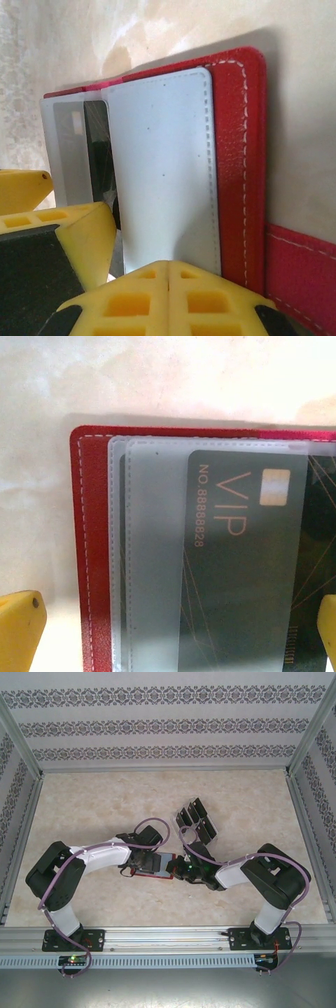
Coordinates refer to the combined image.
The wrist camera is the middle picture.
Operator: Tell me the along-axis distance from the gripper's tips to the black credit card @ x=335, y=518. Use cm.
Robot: Approx. 0.9 cm.
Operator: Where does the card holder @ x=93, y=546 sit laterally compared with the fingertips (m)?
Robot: Close to 0.029 m to the left.
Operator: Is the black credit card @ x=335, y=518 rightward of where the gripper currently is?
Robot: Yes
